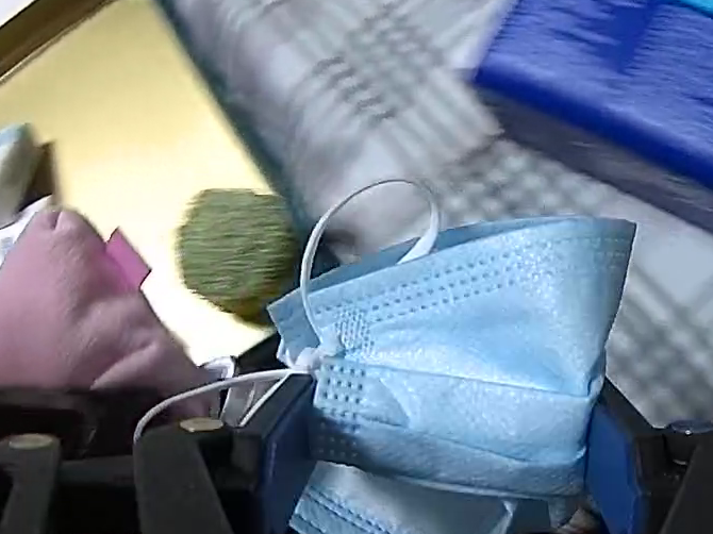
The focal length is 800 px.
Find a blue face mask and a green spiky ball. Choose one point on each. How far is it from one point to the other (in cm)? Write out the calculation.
Blue face mask: pixel (457, 349), depth ≈ 13.1 cm
Green spiky ball: pixel (237, 243), depth ≈ 34.9 cm
Difference in the image plane ≈ 9.7 cm
Depth difference = 34.9 - 13.1 = 21.8 cm
Straight-line distance = √(difference in the image plane² + depth difference²) = √(9.7² + 21.8²) = 23.9 cm
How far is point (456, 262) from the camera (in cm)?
13.5
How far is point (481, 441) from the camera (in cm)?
12.5
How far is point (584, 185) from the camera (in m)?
0.303
